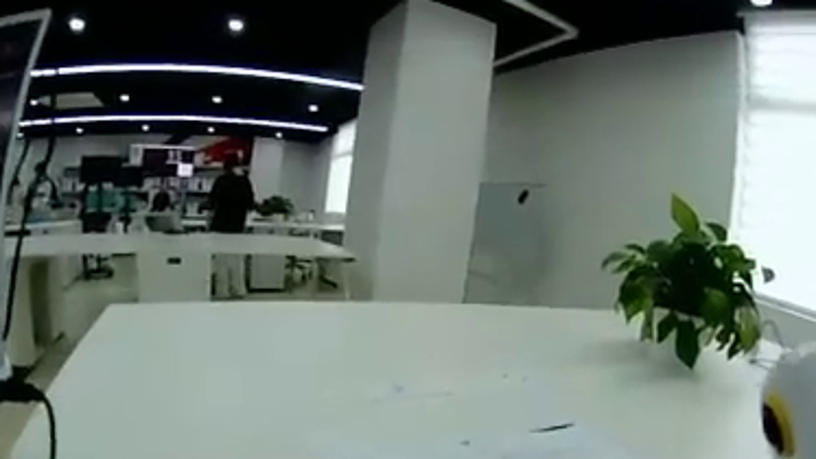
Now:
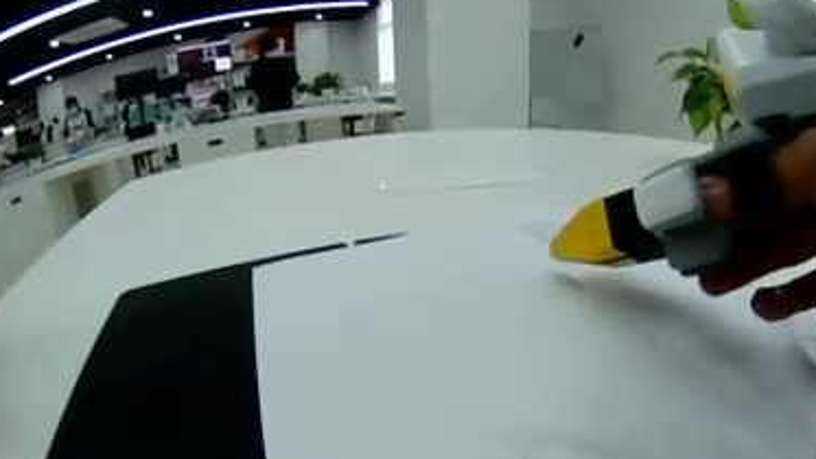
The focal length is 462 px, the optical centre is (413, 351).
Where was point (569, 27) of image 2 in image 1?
[517, 182]
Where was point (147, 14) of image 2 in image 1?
[124, 98]
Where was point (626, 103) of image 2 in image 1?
[560, 266]
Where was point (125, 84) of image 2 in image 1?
[90, 165]
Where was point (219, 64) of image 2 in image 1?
[182, 169]
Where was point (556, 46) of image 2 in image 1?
[502, 201]
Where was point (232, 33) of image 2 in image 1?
[196, 136]
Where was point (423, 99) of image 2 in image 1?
[371, 241]
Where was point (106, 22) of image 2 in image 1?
[85, 96]
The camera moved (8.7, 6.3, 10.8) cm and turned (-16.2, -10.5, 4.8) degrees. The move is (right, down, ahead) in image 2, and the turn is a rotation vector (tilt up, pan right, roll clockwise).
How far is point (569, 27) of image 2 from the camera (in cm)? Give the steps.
Same point in image 1: (517, 182)
Lens distortion: too large to triangulate
Depth ≈ 270.0 cm
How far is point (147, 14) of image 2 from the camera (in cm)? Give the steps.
Same point in image 1: (124, 98)
Lens distortion: too large to triangulate
Depth ≈ 415.9 cm
